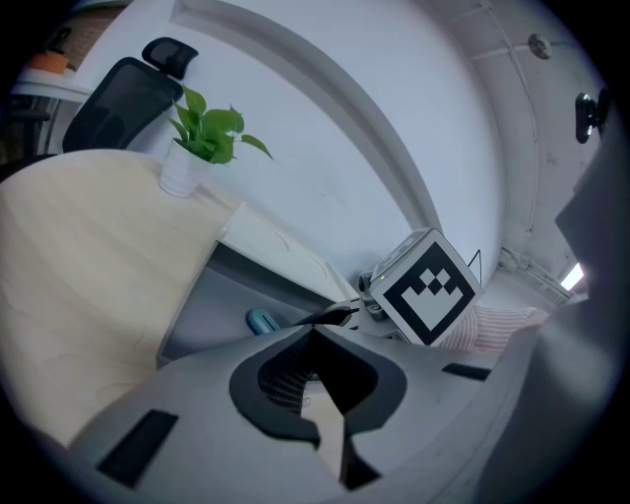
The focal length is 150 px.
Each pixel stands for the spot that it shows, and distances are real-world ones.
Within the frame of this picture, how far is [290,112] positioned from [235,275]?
2.618 feet

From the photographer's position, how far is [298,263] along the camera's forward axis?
0.25 m

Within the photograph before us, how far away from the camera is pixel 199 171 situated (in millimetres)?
238

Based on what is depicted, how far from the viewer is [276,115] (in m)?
0.56

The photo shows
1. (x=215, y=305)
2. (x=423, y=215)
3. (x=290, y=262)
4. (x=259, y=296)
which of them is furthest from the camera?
(x=423, y=215)

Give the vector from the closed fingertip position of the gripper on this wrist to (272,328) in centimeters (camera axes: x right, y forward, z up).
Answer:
(-5.5, 4.7, -3.8)

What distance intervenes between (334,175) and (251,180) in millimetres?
434

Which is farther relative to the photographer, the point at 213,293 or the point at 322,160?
the point at 322,160

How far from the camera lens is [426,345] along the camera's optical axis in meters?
0.07

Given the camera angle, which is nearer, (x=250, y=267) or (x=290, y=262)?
(x=250, y=267)

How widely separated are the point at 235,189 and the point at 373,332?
0.80m

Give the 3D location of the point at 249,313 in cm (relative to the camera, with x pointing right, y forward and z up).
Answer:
(-7.7, 16.3, -7.8)

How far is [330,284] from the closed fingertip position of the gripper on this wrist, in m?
0.17

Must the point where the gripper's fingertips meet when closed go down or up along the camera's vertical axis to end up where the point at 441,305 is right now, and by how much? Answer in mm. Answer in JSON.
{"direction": "up", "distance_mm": 18}

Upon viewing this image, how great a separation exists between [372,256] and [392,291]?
3.453 feet

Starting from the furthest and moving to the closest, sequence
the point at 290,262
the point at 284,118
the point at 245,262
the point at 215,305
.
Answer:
the point at 284,118, the point at 290,262, the point at 245,262, the point at 215,305

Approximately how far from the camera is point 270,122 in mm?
571

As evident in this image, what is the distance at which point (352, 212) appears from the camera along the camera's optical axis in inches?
34.39

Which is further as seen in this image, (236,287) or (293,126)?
(293,126)

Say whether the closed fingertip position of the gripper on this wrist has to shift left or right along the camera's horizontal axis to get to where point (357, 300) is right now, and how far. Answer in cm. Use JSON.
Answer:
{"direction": "right", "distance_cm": 4.6}

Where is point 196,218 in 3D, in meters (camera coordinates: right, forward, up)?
(-0.239, 0.255, 0.064)

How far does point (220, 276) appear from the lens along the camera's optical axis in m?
0.18

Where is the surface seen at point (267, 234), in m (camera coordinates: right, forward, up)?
(-0.079, 0.247, 0.025)

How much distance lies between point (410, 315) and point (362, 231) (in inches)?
36.45

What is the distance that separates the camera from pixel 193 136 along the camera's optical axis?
19.5 cm

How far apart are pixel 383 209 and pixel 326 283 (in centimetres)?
84.0

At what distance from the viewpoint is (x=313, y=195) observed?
0.78 metres
